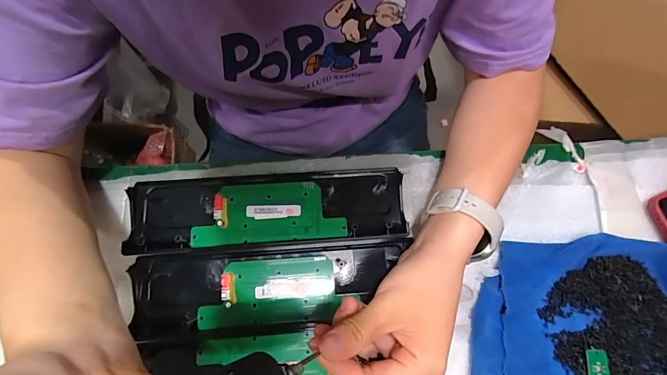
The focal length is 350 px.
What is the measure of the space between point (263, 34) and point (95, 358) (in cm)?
22.2

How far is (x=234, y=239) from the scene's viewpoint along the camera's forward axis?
31.7 cm

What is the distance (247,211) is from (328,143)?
197 mm

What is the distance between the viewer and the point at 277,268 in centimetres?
31.5

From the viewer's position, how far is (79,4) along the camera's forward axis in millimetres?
216

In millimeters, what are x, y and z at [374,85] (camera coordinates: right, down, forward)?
(42, -104, 360)

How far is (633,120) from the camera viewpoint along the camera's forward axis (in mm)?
1068

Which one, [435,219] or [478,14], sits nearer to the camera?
[435,219]

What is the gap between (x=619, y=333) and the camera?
0.317 metres

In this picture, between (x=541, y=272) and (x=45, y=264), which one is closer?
(x=45, y=264)

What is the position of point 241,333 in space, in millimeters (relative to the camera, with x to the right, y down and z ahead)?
(-78, 124, 300)

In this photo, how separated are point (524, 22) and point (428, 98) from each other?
1.052 ft

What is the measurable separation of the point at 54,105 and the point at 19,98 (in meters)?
0.022

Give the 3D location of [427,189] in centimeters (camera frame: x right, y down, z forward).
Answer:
(9.2, 0.2, 34.5)

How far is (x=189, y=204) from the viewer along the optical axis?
331 millimetres

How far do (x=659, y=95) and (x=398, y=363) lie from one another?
1.260m

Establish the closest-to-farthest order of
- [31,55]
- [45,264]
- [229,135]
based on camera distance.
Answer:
1. [45,264]
2. [31,55]
3. [229,135]

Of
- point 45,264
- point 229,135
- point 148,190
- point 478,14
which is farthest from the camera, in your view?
point 229,135

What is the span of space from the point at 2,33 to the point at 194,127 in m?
0.998

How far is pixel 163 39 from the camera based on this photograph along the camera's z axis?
0.847 feet

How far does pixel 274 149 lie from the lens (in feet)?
1.694

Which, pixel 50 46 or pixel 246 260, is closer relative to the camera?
pixel 50 46

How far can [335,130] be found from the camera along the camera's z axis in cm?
45.8
